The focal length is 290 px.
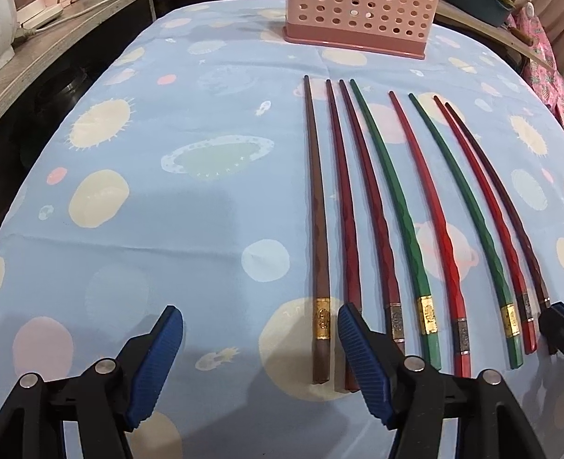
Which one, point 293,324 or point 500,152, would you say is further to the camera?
point 500,152

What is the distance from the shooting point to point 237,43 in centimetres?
28.3

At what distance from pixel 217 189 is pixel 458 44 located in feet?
1.692

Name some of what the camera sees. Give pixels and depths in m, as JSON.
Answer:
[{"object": "brown chopstick", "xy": [315, 208], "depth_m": 0.164}, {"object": "blue patterned tablecloth", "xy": [163, 218], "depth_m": 0.157}, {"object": "pink perforated utensil holder", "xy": [360, 3], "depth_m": 0.239}]

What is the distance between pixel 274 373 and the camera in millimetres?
119

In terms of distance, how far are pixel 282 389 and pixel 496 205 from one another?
192 mm

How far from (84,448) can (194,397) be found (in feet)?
0.255

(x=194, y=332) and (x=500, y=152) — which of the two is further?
(x=500, y=152)

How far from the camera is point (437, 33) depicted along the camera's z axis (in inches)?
15.04

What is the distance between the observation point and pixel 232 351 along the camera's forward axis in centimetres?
12.3

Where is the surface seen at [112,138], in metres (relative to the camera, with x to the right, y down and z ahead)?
(-0.134, -0.074, 0.193)

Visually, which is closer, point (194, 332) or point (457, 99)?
point (194, 332)

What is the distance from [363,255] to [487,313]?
8.9 centimetres

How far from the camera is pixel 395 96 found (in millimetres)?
234

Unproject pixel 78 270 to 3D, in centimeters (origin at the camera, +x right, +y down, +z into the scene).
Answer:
(-11.9, 2.4, 13.7)

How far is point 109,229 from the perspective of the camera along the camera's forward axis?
15.2cm

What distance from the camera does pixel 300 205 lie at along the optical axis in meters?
0.166

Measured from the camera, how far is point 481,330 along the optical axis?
12.9 centimetres
